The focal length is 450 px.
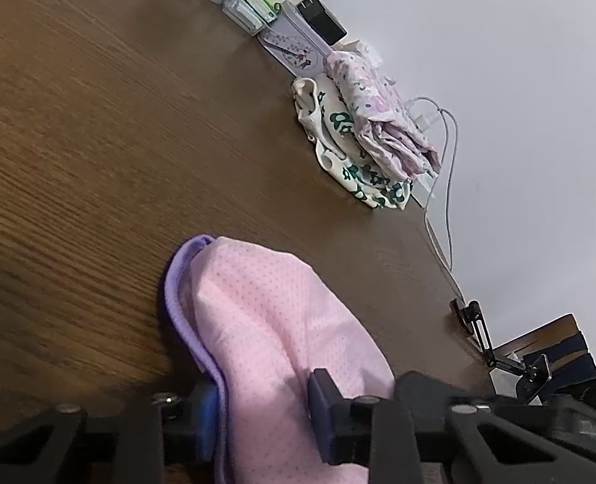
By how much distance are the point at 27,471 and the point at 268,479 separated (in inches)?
3.33

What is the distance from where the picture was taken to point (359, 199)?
0.48m

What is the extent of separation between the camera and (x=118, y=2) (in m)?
0.29

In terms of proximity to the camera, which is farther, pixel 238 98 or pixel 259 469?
pixel 238 98

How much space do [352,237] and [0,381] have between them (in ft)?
1.08

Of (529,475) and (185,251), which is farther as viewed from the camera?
(185,251)

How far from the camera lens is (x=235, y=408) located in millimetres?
134

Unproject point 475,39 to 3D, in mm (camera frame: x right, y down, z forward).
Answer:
(296, -337, 639)

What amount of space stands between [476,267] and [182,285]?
1.05 meters

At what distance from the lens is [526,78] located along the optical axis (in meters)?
0.70

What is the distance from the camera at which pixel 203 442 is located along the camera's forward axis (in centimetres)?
10.0

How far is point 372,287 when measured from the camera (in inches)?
14.86

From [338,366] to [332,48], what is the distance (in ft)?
1.66

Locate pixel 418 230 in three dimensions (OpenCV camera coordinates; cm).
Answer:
(19.0, -2.0, 68.1)

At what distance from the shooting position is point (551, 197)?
0.92m

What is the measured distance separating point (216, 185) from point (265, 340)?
0.436ft

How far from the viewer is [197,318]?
15.0cm

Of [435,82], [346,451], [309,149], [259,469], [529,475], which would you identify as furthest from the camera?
[435,82]

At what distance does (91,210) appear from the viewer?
0.17 metres

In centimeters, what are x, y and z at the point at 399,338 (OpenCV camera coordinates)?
(8.7, 8.0, 36.5)

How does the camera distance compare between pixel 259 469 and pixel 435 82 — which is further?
pixel 435 82

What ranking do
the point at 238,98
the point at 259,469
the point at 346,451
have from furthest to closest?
the point at 238,98 > the point at 259,469 > the point at 346,451

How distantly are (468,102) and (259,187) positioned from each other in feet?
1.90
